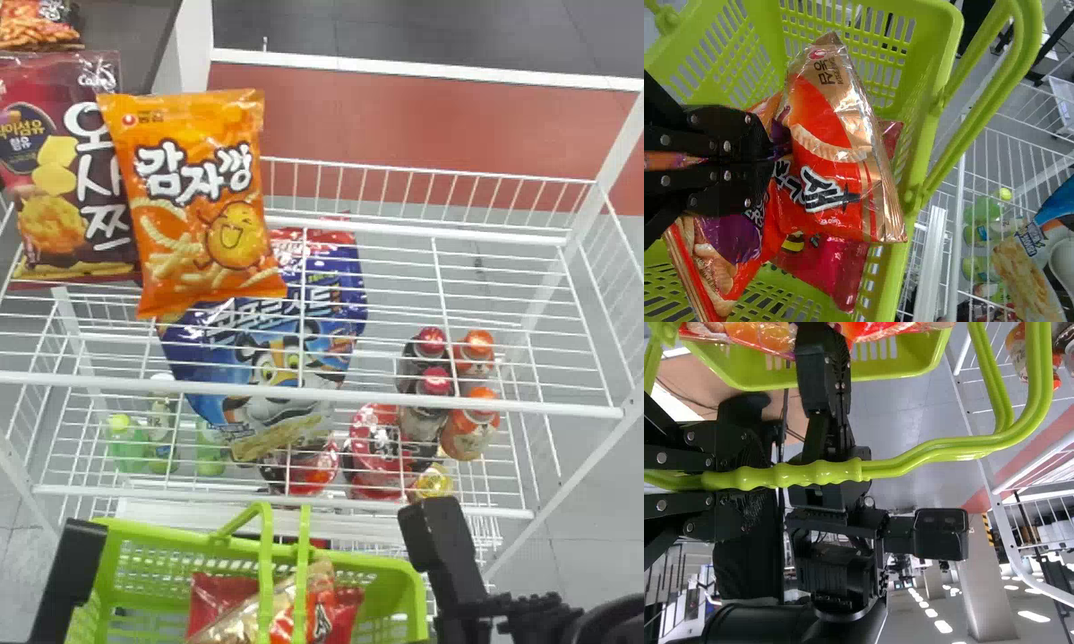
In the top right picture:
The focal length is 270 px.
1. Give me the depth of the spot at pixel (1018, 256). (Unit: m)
0.357
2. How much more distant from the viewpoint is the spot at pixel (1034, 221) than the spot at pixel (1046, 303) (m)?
0.056
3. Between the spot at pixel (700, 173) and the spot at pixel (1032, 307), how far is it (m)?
0.396
